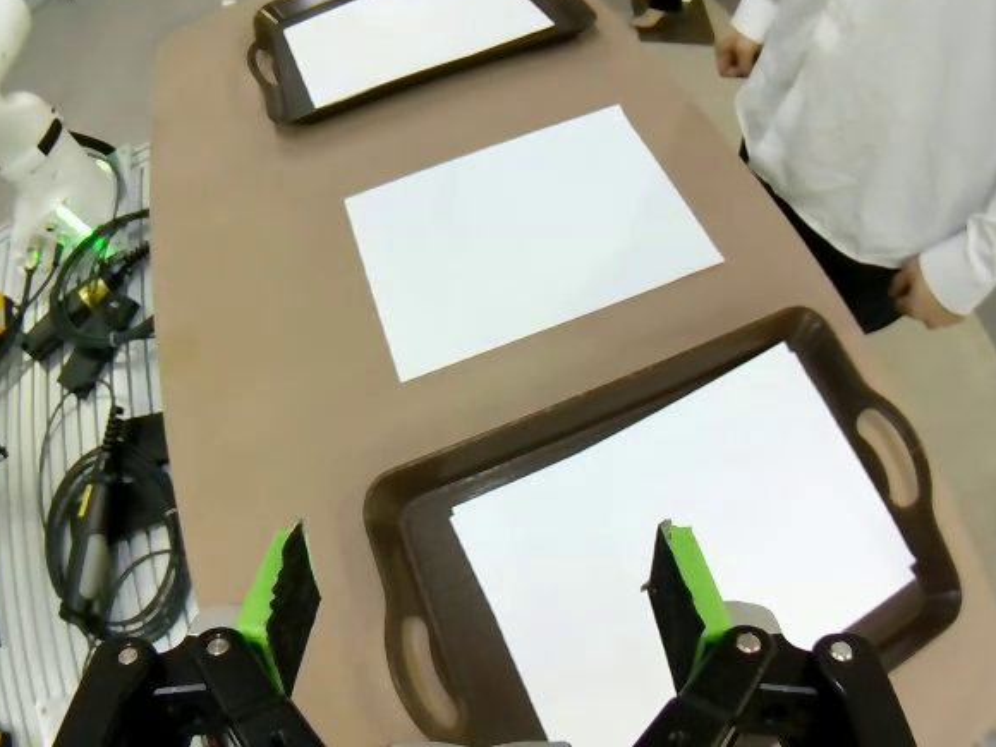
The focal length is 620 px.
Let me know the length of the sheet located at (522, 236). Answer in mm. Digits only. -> 296
